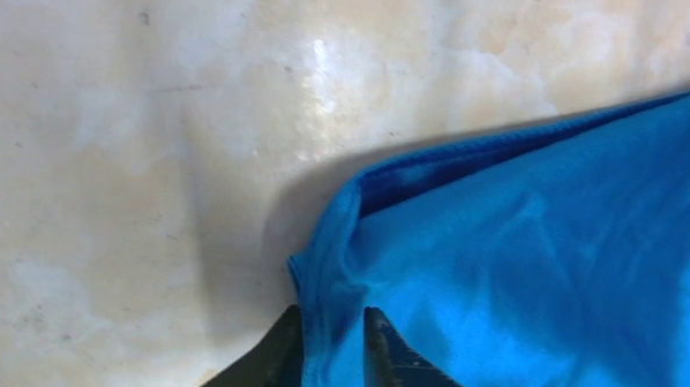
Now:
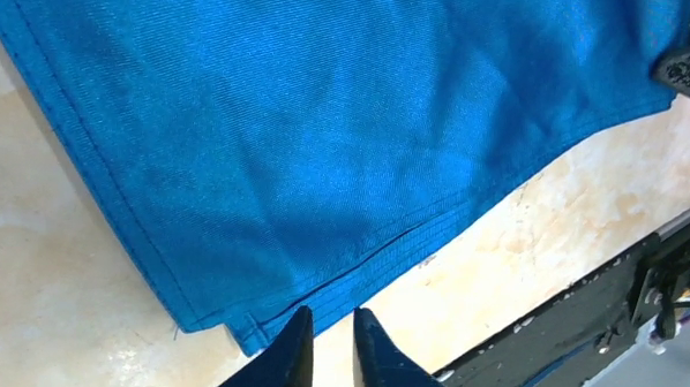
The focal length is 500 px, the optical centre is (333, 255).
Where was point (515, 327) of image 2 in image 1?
out of view
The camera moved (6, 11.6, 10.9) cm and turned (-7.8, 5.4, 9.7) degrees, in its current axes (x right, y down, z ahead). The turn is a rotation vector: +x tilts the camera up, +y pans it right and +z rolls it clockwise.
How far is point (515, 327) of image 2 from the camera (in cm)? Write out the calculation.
Match in image 1: out of view, so can't triangulate
Estimated depth ≈ 29.4 cm
